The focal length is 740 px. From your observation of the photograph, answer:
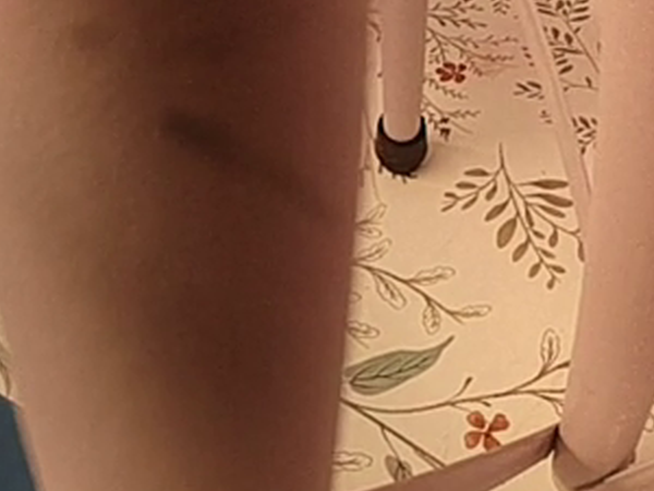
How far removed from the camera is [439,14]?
34.7 centimetres

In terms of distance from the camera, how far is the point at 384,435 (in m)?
0.213

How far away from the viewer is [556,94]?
0.932ft

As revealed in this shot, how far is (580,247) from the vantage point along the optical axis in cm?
24.3

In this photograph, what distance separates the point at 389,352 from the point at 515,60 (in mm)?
154

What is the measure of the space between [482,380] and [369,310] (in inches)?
1.79

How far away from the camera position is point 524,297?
235mm

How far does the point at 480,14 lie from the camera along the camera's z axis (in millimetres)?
341

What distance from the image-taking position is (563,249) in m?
0.243

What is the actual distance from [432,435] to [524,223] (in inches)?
3.36

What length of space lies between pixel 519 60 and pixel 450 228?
101mm

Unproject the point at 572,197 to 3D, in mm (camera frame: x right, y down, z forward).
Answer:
(88, -18, 257)

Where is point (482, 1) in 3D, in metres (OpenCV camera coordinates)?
(0.078, -0.119, 0.348)

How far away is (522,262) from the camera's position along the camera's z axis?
244 mm

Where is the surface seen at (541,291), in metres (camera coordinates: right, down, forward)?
(0.070, 0.014, 0.235)

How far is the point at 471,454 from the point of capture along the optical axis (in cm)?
20.2
